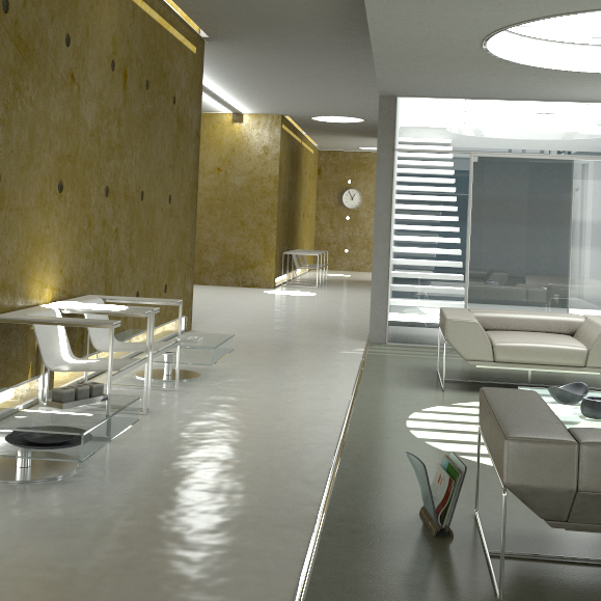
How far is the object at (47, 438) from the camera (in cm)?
436.1
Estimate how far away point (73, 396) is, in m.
4.670
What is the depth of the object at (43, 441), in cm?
436.1
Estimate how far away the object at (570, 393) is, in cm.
582.0
